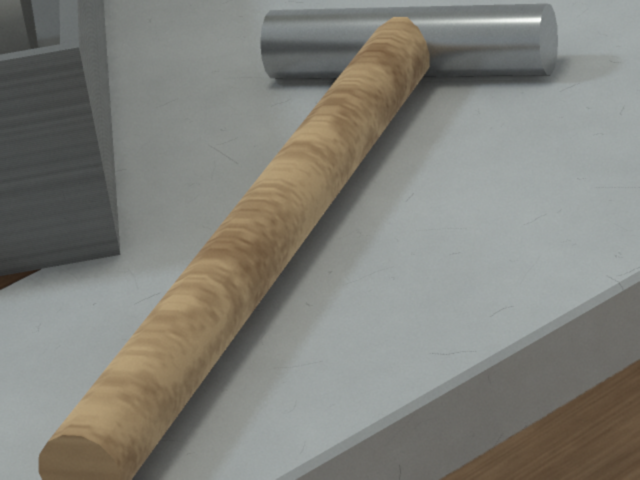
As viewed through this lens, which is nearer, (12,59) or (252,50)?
(12,59)

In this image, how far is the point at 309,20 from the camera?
928 millimetres

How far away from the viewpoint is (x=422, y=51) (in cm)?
90.4

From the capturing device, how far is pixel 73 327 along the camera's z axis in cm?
77.5

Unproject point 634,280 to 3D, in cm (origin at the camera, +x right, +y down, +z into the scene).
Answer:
(9.7, 1.2, 75.0)

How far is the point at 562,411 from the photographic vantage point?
2.31 meters

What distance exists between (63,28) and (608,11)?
0.828 feet

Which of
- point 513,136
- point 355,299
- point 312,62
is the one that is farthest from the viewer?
point 312,62

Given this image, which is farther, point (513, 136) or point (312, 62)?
point (312, 62)

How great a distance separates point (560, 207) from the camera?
0.80 meters

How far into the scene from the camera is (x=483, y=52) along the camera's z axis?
2.959 ft

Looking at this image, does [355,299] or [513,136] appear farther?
[513,136]

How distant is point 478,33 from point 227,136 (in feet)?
0.33

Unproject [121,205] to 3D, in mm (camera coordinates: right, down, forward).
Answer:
(-70, -12, 857)

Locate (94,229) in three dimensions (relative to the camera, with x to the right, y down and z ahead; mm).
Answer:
(-75, -4, 814)

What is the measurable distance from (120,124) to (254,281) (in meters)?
0.20

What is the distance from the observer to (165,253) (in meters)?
0.81

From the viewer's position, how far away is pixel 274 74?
36.92 inches

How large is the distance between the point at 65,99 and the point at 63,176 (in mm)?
27

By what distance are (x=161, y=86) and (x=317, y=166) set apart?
0.17 m

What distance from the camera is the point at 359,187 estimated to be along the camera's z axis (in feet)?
2.76

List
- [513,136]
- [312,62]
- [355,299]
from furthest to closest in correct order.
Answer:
[312,62] > [513,136] > [355,299]

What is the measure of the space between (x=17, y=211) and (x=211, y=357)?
0.404ft
